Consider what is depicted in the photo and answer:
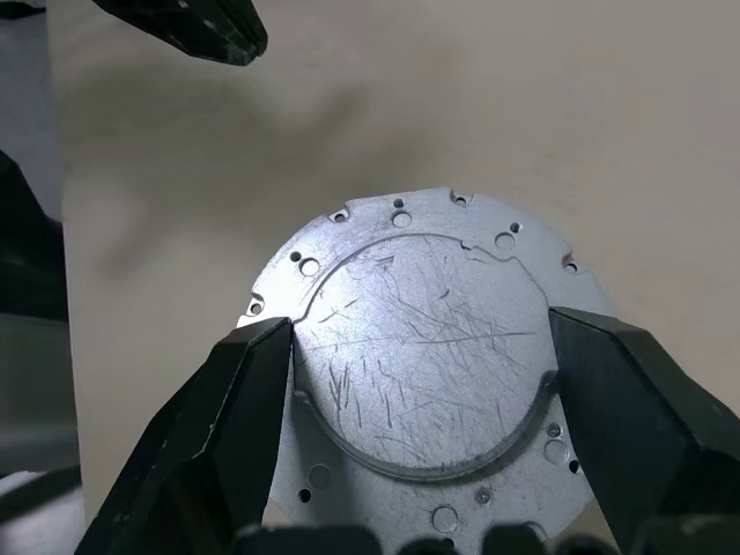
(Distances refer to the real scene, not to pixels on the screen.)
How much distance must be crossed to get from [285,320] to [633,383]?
65 mm

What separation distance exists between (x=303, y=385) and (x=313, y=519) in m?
0.03

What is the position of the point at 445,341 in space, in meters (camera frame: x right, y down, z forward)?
(0.017, 0.014, 0.097)

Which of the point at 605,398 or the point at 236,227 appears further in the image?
the point at 236,227

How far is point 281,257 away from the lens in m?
0.11

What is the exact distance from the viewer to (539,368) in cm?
9.4

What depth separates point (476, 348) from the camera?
96 mm

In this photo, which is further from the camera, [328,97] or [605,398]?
[328,97]

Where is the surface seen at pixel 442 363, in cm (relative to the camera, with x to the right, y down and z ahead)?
(1.6, 1.8, 9.5)

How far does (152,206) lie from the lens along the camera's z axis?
16.2 cm

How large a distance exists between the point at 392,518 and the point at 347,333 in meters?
0.04

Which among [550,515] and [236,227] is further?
[236,227]

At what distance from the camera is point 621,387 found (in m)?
0.07

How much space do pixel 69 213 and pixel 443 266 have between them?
141 mm

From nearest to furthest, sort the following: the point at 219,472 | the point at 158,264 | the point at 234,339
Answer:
the point at 219,472
the point at 234,339
the point at 158,264

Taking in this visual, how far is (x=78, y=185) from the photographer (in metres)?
0.17

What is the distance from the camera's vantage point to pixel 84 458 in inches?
5.14

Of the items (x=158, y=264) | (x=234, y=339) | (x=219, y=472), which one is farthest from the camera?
(x=158, y=264)

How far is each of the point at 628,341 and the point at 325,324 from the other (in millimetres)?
58

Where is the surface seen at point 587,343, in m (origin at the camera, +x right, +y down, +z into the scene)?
(0.041, 0.012, 0.082)

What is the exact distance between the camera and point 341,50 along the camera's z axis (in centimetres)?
18.4

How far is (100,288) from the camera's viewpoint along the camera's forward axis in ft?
0.50
